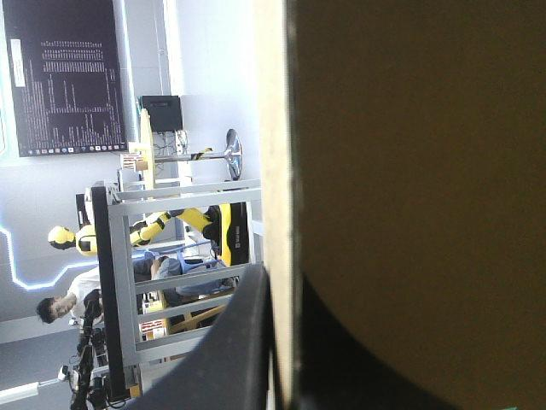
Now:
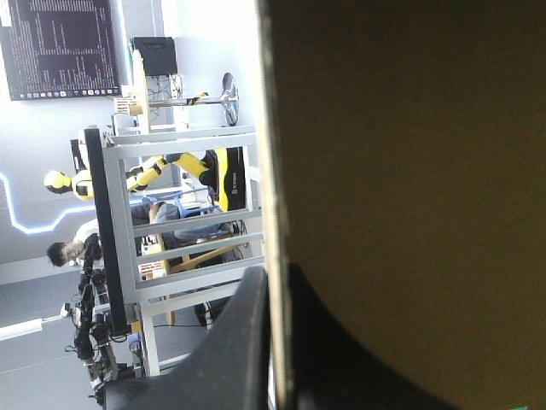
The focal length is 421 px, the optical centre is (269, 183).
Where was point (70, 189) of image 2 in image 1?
[73, 244]
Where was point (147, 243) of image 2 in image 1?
[148, 300]
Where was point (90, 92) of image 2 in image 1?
[98, 148]
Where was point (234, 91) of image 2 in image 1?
[237, 146]
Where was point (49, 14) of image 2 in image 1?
[61, 75]
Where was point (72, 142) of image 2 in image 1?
[78, 196]
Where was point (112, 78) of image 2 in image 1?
[119, 134]
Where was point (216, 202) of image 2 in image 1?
[219, 256]
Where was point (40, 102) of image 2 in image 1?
[48, 158]
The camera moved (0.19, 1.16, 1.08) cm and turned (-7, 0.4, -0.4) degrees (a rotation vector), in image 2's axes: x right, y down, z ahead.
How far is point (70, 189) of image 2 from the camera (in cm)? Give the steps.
Same point in image 1: (73, 244)
Lens distortion: small
Without the rotation = (73, 244) rotated by (7, -0.4, 0.4) degrees = (71, 191)
Shift in y = 191 - 189 = 2 px, too small to triangulate
Estimated depth ~ 353.9 cm
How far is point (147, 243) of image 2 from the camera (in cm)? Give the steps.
Same point in image 1: (148, 300)
Lens distortion: small
Without the rotation = (148, 300) rotated by (7, -0.4, 0.4) degrees = (147, 246)
Shift in y = 246 - 243 = 3 px, too small to triangulate
Estimated depth ~ 348.2 cm
